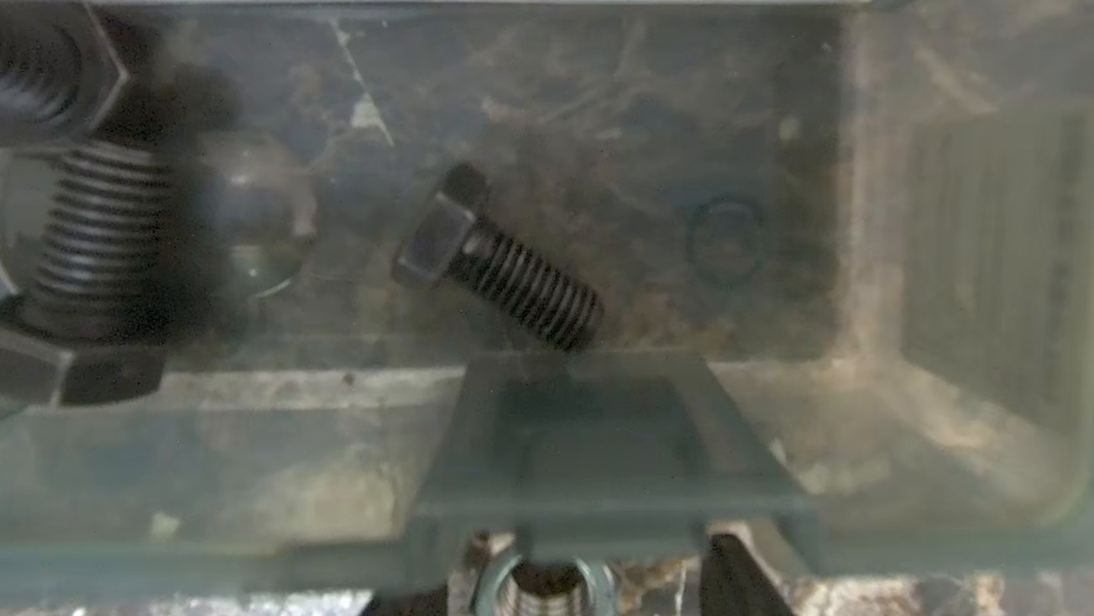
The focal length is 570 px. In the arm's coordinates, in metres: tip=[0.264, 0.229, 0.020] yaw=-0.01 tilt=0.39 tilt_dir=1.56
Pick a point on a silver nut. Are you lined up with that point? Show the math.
Silver nut: pixel (548, 610)
Going straight down, the gripper lands at: (570, 571)
Gap right in the image: about -0.005 m
Gap up in the image: about -0.010 m
Image right, in the arm's axes = (cos(yaw), sin(yaw)) = (cos(-0.01), sin(-0.01)) = (1.000, -0.010)
Image up, in the arm's axes = (-sin(yaw), cos(yaw)) = (0.010, 1.000)
Move = gap right * image right + gap up * image up = -0.005 * (1.000, -0.010) + (-0.010) * (0.010, 1.000) = (-0.005, -0.010) m
New position = tip + move = (0.264, 0.229) + (-0.005, -0.010) = (0.259, 0.219) m
Distance to move = sqrt((-0.005)^2 + (-0.010)^2) = 0.011 m
Lined up (within 0.02 m)? 0.011 < 0.02, so yes
